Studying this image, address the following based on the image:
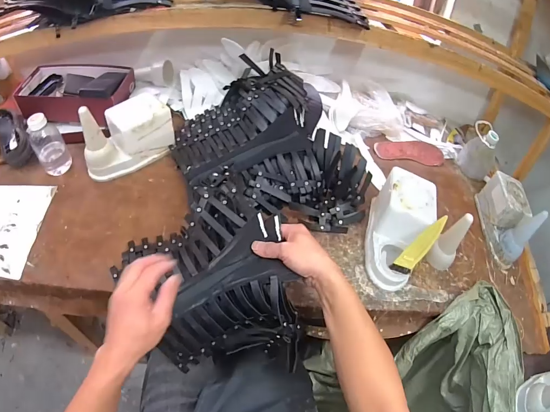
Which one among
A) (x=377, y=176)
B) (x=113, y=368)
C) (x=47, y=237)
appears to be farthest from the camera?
(x=377, y=176)

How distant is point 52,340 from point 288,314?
3.520ft

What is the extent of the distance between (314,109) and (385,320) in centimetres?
49.8

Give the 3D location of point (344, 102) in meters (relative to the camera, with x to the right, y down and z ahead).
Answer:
(0.191, -0.271, 0.836)

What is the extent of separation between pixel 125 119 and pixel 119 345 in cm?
46.0

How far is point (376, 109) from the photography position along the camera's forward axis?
2.812 ft

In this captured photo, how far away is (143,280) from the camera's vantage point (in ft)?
1.148

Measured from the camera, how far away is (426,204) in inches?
22.34

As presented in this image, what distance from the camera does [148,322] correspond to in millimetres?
331

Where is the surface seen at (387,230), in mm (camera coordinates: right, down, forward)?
(205, 37, 582)

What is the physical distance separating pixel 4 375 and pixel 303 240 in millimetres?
1323

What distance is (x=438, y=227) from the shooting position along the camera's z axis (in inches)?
21.12

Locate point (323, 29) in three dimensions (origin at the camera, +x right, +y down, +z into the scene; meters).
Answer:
(0.100, -0.298, 0.511)

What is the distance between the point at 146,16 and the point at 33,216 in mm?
465

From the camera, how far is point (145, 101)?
0.646 metres

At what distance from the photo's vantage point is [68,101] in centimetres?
71.5

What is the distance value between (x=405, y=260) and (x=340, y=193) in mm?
182

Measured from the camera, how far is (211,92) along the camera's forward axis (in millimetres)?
762

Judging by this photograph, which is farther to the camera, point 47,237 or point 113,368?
point 47,237

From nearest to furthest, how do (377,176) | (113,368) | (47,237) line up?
(113,368) → (47,237) → (377,176)

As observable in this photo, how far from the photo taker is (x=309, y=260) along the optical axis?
451mm
